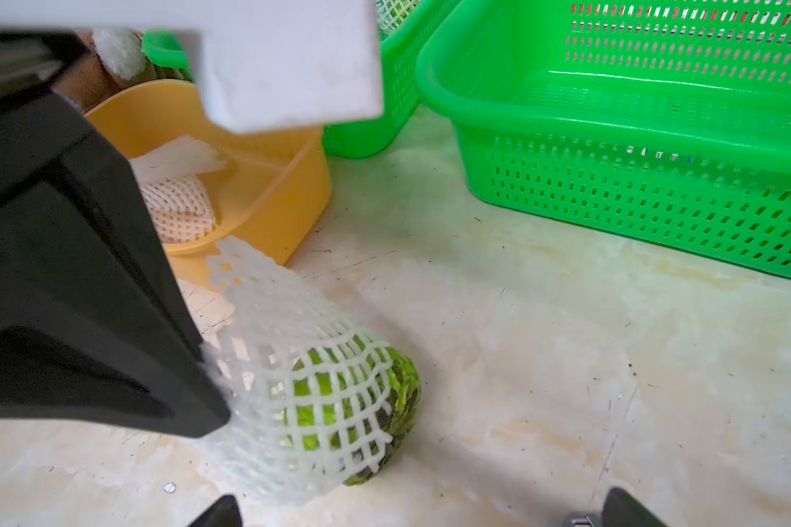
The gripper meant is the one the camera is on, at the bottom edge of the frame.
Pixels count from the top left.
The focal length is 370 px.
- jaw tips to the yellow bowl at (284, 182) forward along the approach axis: 0.202 meters
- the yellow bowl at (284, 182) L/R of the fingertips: Left
